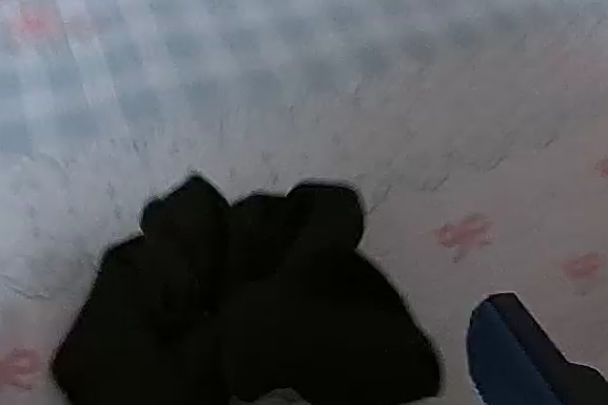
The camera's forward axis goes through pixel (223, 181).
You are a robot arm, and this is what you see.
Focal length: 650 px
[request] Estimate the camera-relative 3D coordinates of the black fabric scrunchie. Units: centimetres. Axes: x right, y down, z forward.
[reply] (0.4, 3.8, 12.9)
